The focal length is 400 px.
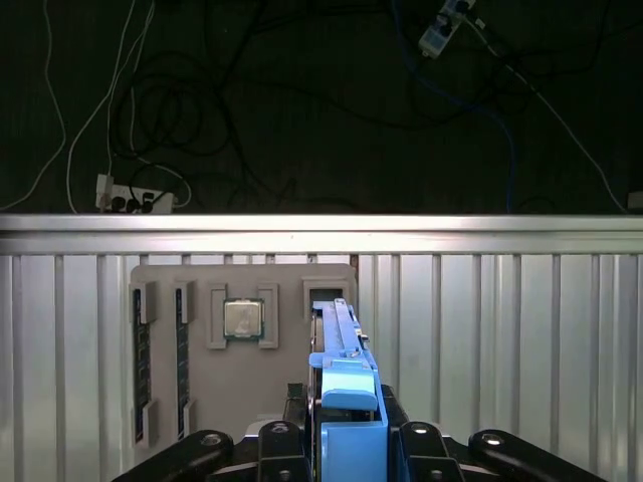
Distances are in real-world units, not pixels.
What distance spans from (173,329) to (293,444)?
290 millimetres

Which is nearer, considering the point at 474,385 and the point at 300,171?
the point at 474,385

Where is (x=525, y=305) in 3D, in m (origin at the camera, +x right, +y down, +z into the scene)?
(0.200, 0.058, 0.387)

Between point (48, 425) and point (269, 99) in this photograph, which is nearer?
point (48, 425)

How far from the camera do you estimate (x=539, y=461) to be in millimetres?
100

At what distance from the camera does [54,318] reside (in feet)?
1.220

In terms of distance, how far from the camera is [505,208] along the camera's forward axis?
1.244 metres

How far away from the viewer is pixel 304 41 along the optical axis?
1.200 m

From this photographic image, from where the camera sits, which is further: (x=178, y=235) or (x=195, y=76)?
(x=195, y=76)

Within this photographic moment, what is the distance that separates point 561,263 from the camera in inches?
15.26

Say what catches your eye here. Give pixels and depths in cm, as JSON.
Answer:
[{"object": "bench", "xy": [503, 342], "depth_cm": 38.7}, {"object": "disk", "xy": [341, 336], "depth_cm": 17.2}, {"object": "grey fixture tray", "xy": [241, 387], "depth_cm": 36.9}]

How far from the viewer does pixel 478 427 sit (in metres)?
0.388

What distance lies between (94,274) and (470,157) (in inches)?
44.72

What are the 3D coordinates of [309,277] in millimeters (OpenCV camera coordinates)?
(-11, 29, 361)

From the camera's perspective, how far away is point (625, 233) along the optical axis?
1.272 feet

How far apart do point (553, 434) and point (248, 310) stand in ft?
1.066

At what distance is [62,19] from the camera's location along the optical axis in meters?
1.194

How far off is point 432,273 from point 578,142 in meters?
1.165
